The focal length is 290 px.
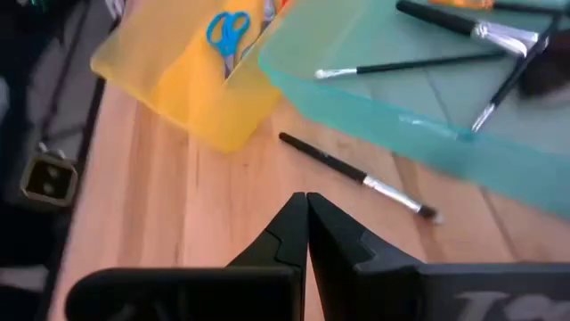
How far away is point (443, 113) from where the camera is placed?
21.1 centimetres

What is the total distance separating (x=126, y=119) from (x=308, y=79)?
22.3 cm

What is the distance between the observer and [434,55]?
0.768 ft

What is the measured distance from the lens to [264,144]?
10.09 inches

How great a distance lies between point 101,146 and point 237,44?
0.20 m

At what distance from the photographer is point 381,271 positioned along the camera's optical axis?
5.3cm

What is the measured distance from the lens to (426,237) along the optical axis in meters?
0.18

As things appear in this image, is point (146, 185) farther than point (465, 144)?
Yes

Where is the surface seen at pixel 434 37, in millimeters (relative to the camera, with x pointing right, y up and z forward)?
(125, 101, 241)

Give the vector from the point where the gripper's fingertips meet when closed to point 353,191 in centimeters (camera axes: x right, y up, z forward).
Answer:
(3.9, -0.5, 10.2)

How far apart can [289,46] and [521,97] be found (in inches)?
6.78

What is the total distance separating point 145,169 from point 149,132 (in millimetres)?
47

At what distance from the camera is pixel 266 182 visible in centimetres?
23.9

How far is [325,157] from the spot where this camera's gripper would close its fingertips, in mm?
119

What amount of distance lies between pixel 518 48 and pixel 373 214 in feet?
0.50

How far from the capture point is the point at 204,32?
363 mm

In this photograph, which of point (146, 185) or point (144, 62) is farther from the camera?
point (144, 62)

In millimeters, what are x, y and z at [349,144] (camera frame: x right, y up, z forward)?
(51, 11, 227)

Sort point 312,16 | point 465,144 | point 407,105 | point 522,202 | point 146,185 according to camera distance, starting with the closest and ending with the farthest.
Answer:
1. point 465,144
2. point 522,202
3. point 407,105
4. point 312,16
5. point 146,185

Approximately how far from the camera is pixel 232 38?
0.33 m

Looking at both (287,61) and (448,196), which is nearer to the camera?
(448,196)

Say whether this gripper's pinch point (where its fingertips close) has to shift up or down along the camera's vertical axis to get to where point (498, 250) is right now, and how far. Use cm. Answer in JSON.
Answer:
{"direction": "down", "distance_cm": 3.4}

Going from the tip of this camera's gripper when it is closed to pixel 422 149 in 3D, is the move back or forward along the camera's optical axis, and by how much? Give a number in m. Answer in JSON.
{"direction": "forward", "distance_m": 0.071}

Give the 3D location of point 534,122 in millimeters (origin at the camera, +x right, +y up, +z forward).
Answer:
(163, 23, 187)

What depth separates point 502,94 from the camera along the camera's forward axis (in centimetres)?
19.6

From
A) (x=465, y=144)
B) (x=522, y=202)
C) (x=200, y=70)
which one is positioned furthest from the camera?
(x=200, y=70)

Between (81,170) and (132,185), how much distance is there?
0.09 metres
